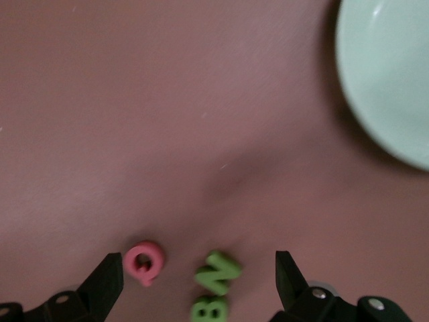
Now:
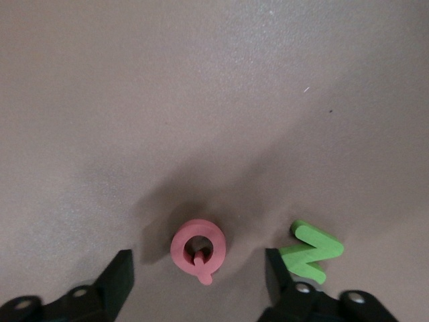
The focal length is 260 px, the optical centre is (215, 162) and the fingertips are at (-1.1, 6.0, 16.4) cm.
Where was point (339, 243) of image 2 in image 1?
[239, 268]
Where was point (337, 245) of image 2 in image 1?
[236, 270]
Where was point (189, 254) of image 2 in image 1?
[136, 264]
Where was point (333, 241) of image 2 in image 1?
[234, 267]
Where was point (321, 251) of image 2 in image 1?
[224, 273]
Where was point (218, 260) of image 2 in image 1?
[156, 271]
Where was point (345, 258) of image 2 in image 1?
[243, 279]
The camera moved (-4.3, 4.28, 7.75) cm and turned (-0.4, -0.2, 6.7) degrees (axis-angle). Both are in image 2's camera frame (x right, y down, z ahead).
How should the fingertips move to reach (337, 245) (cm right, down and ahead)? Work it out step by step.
Same point in image 1: (236, 270)
Lens distortion: small
Corrected for the turn = (236, 270) rotated by (0.4, 0.2, -6.7) degrees = (249, 265)
Shift in x = 249 - 337 = -88 px
Pixels from centre = 249 - 215 = 34 px
Depth = (focal length * move right - pixels from centre * move ahead) / shift = (260 * (-4.3) - 34 * 7.75) / (-88) = (-1118 - 263.5) / (-88) = -1381.5 / (-88) = 15.7 cm
Right of the camera = (x - centre x) * depth / focal length = (337 - 215) * 15.7 / 260 = 7.4 cm
Down from the camera = (y - centre y) * depth / focal length = (245 - 162) * 15.7 / 260 = 5.0 cm
From the fingertips = (right, down, depth) - fingertips = (7.4, 5.0, 15.7) - (-1.1, 6.0, 16.4) = (8.5, -1.0, -0.7) cm
Between the fingers? no
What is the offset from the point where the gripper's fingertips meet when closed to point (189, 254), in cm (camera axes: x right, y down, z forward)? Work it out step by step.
Same point in image 1: (136, 264)
Lens distortion: small
Corrected for the turn = (136, 264) rotated by (0.4, 0.2, -6.7) degrees = (149, 270)
Shift in x = 149 - 189 = -40 px
Pixels from centre = 149 - 215 = -66 px
Depth = (focal length * move right - pixels from centre * move ahead) / shift = (260 * (-4.3) - (-66) * 7.75) / (-40) = (-1118 - (-511.5)) / (-40) = -606.5 / (-40) = 15.2 cm
Right of the camera = (x - centre x) * depth / focal length = (189 - 215) * 15.2 / 260 = -1.5 cm
Down from the camera = (y - centre y) * depth / focal length = (254 - 162) * 15.2 / 260 = 5.4 cm
From the fingertips = (right, down, depth) - fingertips = (-1.5, 5.4, 15.2) - (-1.1, 6.0, 16.4) = (-0.4, -0.6, -1.2) cm
Between the fingers? yes
